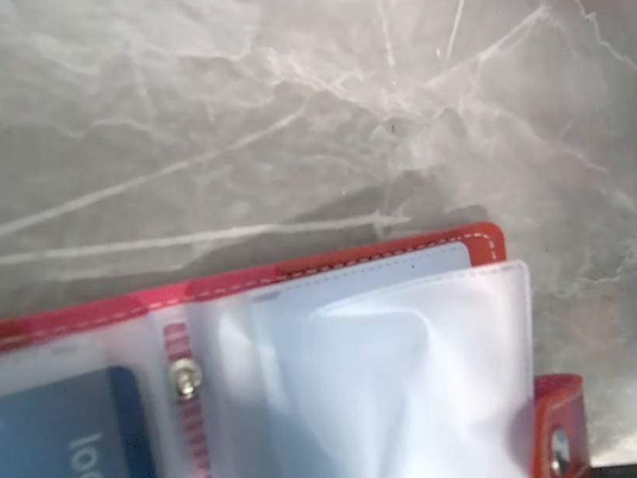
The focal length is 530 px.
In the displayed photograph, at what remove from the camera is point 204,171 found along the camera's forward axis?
0.10m

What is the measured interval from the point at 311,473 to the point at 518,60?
109mm

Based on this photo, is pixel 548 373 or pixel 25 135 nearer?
pixel 25 135

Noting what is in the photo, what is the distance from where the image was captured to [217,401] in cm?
10.1

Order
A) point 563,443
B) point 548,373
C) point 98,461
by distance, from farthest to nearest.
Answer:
point 548,373 → point 563,443 → point 98,461

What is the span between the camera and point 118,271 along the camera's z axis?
98 millimetres

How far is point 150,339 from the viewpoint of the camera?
0.10 m

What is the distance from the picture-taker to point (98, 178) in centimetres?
9.7

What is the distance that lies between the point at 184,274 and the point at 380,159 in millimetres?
48

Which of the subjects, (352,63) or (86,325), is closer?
(86,325)

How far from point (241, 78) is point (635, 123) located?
12.6 centimetres

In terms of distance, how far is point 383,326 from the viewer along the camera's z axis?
111mm

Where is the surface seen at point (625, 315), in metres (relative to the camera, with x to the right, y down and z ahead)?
(0.096, 0.023, 0.152)

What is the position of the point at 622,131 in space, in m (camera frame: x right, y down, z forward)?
(0.096, -0.031, 0.154)

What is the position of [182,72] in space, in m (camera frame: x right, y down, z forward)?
(-0.025, -0.029, 0.103)

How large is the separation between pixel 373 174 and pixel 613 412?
0.10m

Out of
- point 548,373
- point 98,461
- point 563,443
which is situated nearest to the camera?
point 98,461

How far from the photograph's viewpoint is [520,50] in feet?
0.45

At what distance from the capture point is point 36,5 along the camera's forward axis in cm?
9.5

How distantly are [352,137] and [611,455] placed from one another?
0.12 m

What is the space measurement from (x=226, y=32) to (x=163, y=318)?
0.172ft

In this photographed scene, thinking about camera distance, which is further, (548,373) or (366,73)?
(548,373)

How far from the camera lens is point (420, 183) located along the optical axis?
12.3 centimetres
